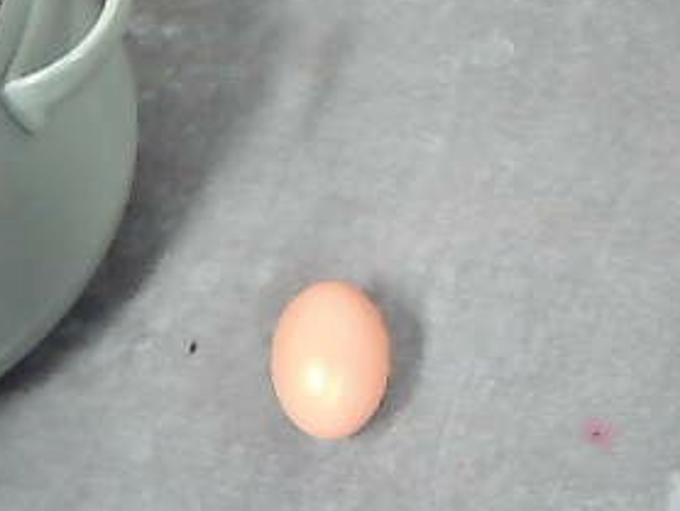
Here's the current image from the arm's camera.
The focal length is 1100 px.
Input: Quick one: is the egg under 8 cm wide?
Output: Yes.
